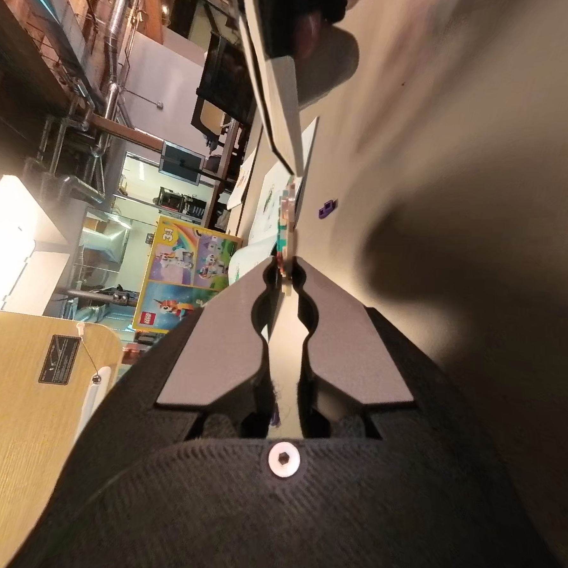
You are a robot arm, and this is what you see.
Question: Determine whether point <329, 300> is located at a distance greater than 7 centimeters from the camera.
Answer: yes

Question: Need the camera-distance difference: point <392, 98> minus point <433, 183>. In cm, please. Roughly is fine.
Answer: Roughly 4 centimeters.

Question: How long would a straight line from point <355, 411> to point <392, 98> be, in cm? Roughly is fine.
Answer: Estimated: 19 centimeters.

